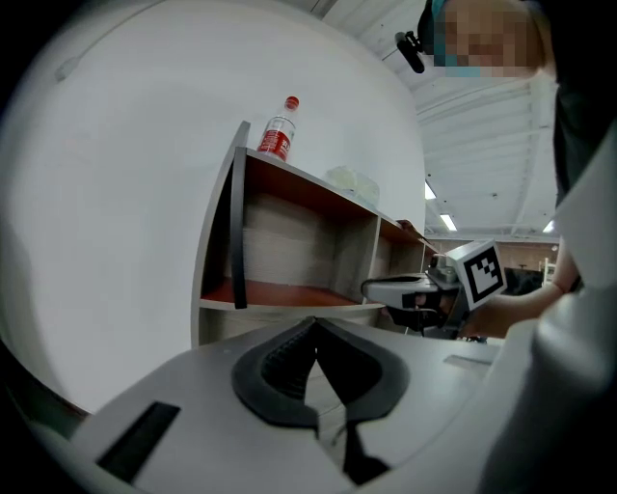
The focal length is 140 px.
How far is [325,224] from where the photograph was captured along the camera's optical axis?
400 mm

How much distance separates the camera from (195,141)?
0.740ft

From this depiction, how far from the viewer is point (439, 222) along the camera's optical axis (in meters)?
3.337

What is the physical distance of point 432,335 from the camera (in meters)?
0.146

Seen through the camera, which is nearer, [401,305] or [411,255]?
[401,305]

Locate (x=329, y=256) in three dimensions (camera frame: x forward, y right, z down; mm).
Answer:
(412, 55, 29)

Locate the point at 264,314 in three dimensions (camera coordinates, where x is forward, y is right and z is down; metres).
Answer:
(0.330, -0.112, 0.168)

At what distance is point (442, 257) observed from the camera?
0.172m

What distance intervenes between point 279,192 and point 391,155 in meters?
0.588

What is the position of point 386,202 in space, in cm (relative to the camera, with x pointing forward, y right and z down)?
(53.1, 30.4, -17.6)

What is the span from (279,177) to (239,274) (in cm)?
16.7

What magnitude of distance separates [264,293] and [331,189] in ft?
0.717

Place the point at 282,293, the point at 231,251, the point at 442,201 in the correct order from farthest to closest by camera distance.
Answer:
1. the point at 442,201
2. the point at 282,293
3. the point at 231,251

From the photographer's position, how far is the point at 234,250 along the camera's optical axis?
15.8 centimetres

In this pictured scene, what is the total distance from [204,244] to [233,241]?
41 millimetres

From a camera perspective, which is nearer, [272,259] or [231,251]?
[231,251]

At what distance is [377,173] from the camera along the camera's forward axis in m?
0.498

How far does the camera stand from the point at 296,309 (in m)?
0.224

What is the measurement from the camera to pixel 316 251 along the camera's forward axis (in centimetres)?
39.0

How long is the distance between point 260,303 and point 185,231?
0.702ft

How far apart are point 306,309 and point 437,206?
386.0 cm

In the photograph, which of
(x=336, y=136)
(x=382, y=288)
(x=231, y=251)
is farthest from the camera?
(x=336, y=136)
